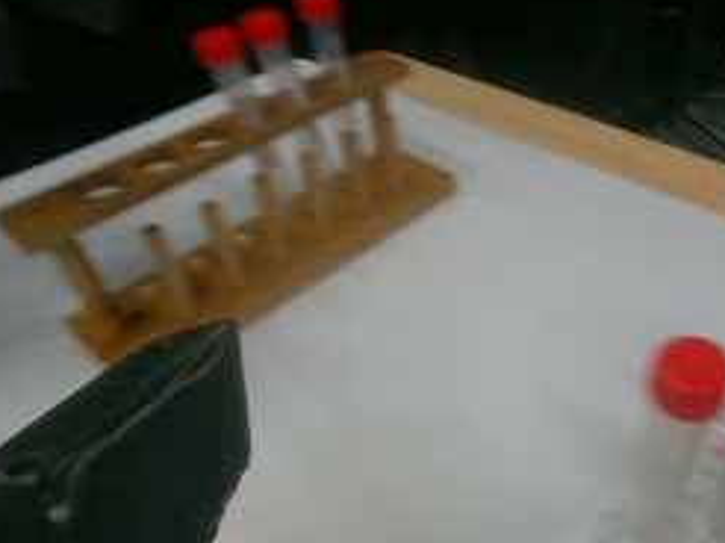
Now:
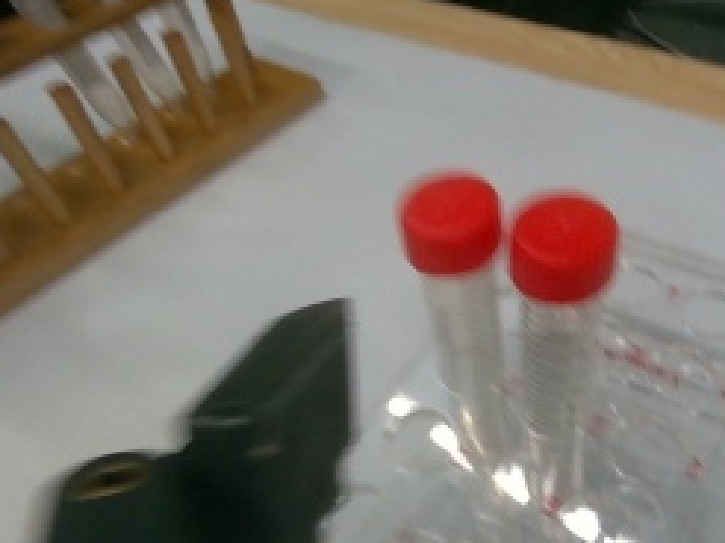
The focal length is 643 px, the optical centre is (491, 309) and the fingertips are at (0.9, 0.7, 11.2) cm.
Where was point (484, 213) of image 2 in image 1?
[719, 375]
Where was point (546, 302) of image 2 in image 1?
out of view
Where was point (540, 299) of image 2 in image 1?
out of view
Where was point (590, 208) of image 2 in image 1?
out of view
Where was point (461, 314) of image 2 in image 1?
[681, 447]
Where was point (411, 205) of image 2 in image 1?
[663, 361]
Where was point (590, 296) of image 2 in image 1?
out of view
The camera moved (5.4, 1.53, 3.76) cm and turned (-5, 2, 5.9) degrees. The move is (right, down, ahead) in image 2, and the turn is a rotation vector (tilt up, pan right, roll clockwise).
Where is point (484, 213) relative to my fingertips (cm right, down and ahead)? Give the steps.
Match in image 1: (719, 375)
Lens distortion: small
Corrected for the turn = (719, 375) rotated by (5, -2, -5.9) degrees = (696, 296)
Disparity in x = 696 − 484 = 212 px
Pixels from centre = 696 − 491 = 205 px
Depth = (focal length × move right − pixels from centre × move ahead) / disparity = (643 × 5.4 − 205 × 3.76) / 212 = (3472.2 − 770.8) / 212 = 2701.4 / 212 = 12.7 cm
Right of the camera = (x − centre x) × depth / focal length = (484 − 491) × 12.7 / 643 = -0.1 cm
Down from the camera = (y − centre y) × depth / focal length = (213 − 309) × 12.7 / 643 = -1.9 cm
From the fingertips = (right, down, depth) − fingertips = (-0.1, -1.9, 12.7) − (0.9, 0.7, 11.2) = (-1.0, -2.6, 1.5) cm
Would closing now pinch that exact spot? no
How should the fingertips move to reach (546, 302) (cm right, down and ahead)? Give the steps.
Match in image 1: out of view, so can't triangulate
Depth by eye ≈ 11.9 cm
Right of the camera = (x − centre x) × depth / focal length = (546 − 491) × 11.9 / 643 = 1.0 cm
Down from the camera = (y − centre y) × depth / focal length = (302 − 309) × 11.9 / 643 = -0.1 cm
From the fingertips = (right, down, depth) − fingertips = (1.0, -0.1, 11.9) − (0.9, 0.7, 11.2) = (0.1, -0.8, 0.7) cm
Would closing now pinch that exact spot? maybe
